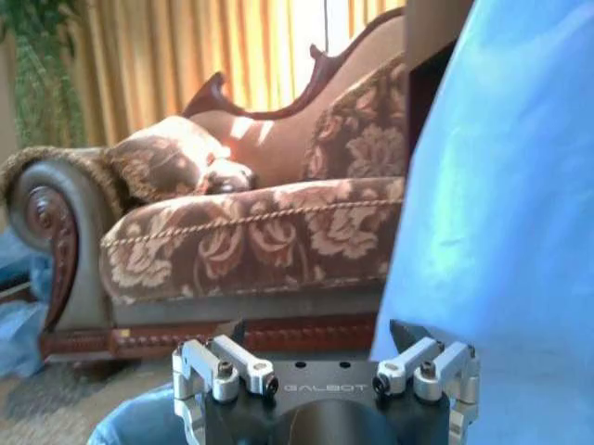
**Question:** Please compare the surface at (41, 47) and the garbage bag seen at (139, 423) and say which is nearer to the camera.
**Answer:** the garbage bag seen at (139, 423)

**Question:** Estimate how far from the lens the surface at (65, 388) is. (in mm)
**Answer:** The surface at (65, 388) sits about 1063 millimetres away.

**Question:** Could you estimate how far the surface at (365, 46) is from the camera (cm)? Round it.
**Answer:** Estimated at 175 centimetres.

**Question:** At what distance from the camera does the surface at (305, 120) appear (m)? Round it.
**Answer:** Close to 1.73 metres.

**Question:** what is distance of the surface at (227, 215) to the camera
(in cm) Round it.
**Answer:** It's about 90 centimetres away.

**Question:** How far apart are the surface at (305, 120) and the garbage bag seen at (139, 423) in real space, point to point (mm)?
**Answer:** My estimate is 1449 millimetres.

